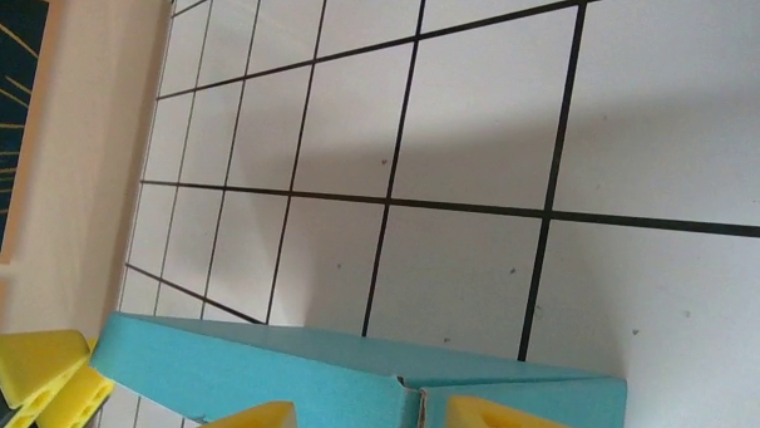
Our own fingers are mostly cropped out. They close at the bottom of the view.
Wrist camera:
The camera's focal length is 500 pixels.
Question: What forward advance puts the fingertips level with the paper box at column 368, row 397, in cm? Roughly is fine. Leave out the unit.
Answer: 2

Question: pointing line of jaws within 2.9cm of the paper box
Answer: Yes

